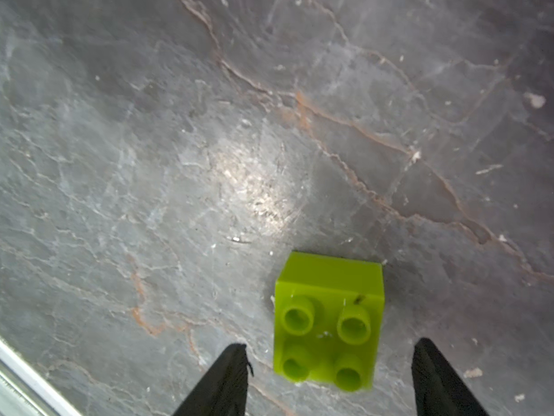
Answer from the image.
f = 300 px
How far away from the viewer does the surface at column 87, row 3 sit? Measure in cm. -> Somewhere near 10.0 cm.
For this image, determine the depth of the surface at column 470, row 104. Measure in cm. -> The depth is 7.7 cm.
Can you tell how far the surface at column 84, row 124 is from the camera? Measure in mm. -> Estimated at 113 mm.
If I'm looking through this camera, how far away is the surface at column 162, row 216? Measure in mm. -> Maybe 116 mm.
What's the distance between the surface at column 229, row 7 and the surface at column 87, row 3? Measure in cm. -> I get 4.5 cm.
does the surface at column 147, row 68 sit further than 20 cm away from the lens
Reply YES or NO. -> NO.
